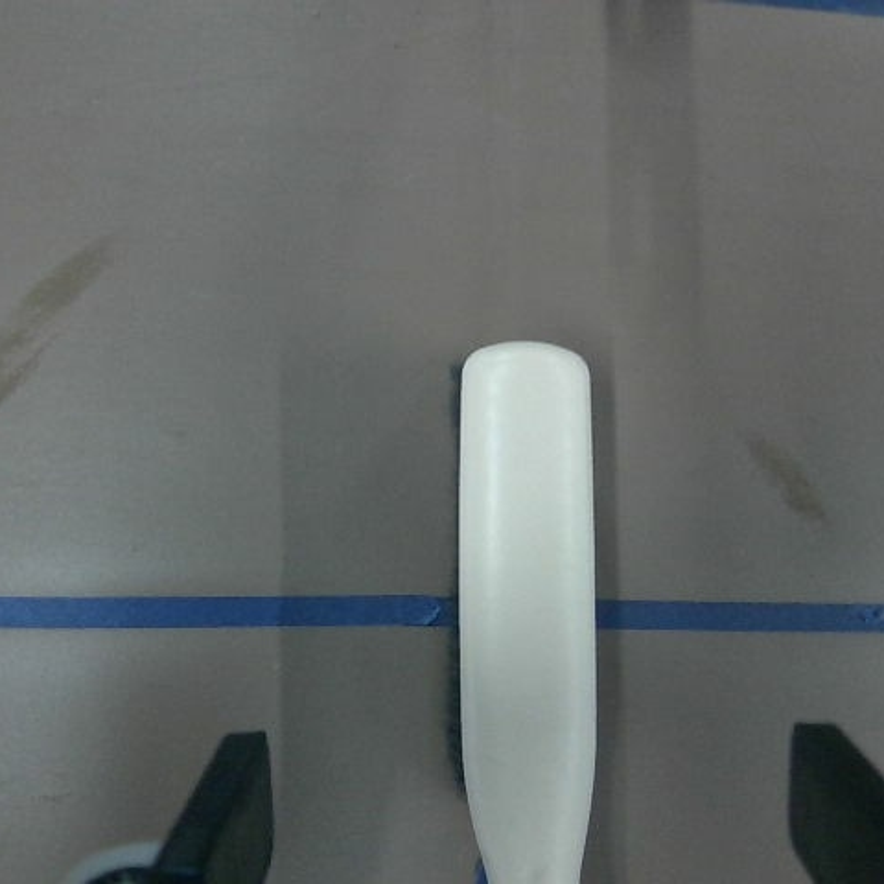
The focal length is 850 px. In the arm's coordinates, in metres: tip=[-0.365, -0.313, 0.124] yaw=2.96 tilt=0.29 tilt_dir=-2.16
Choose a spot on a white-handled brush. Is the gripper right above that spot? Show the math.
White-handled brush: pixel (523, 542)
Where the gripper would land: (475, 697)
Gap right in the image ≈ 0.015 m
Gap up in the image ≈ 0.041 m
Image right, in the arm's axes = (cos(yaw), sin(yaw)) = (cos(2.96), sin(2.96)) = (-0.984, 0.181)
Image up, in the arm's axes = (-sin(yaw), cos(yaw)) = (-0.181, -0.984)
Move = gap right × image right + gap up × image up = 0.015 × (-0.984, 0.181) + 0.041 × (-0.181, -0.984) = (-0.022, -0.038) m
New position = tip + move = (-0.365, -0.313) + (-0.022, -0.038) = (-0.387, -0.351) m
Distance to move = √((-0.022)² + (-0.038)²) = 0.044 m
Lined up (within 0.02 m)? 0.044 ≥ 0.02, so no
